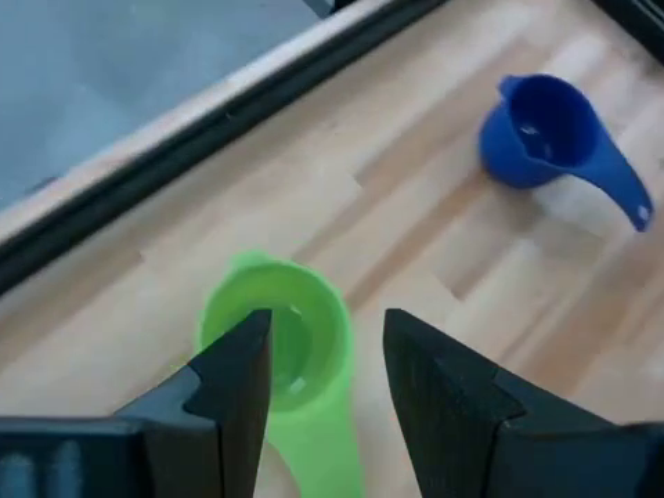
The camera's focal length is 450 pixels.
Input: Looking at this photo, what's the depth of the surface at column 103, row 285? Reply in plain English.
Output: Maybe 10.0 inches.
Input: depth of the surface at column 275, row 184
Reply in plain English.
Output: 12.0 inches or so.
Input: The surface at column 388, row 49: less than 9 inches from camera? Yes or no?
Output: No
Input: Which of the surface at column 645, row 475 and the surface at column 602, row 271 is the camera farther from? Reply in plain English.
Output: The surface at column 602, row 271 is farther.
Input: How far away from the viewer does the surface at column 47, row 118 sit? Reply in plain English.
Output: Maybe 33.2 inches.
